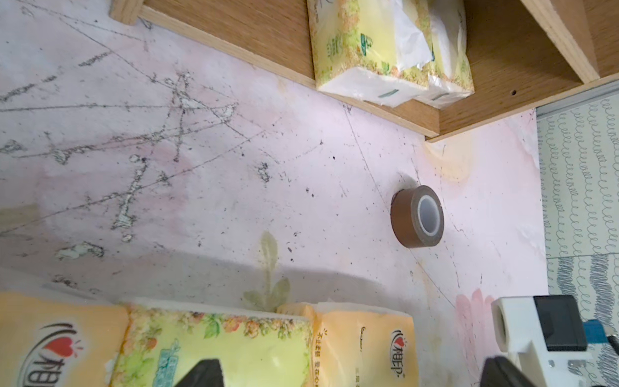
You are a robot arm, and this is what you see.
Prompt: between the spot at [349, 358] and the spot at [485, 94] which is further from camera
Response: the spot at [485, 94]

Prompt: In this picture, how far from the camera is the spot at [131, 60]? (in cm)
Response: ~20.9 centimeters

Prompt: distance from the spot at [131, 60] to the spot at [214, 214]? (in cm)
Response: ~9.6 centimeters

